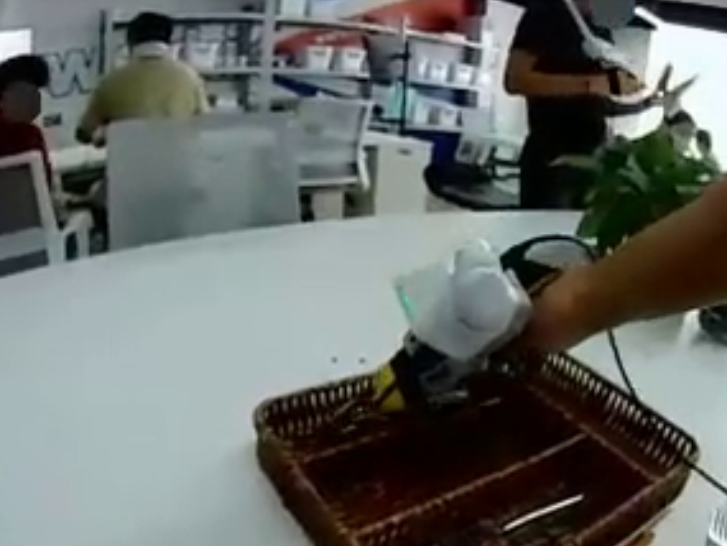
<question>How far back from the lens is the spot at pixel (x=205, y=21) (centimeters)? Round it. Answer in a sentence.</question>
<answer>In this image, the depth of the spot at pixel (x=205, y=21) is roughly 480 centimeters.</answer>
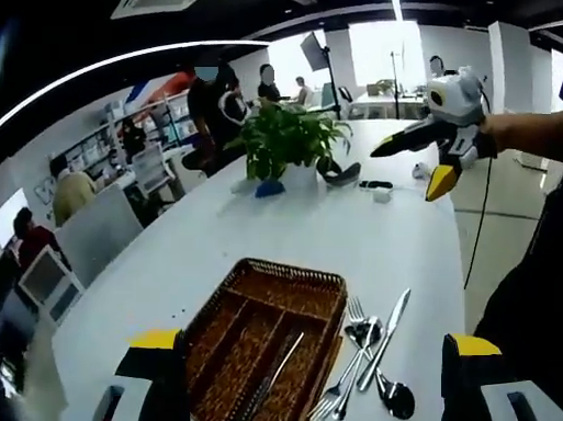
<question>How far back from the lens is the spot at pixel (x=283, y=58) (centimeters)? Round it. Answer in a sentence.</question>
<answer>In this image, the depth of the spot at pixel (x=283, y=58) is roughly 481 centimeters.</answer>
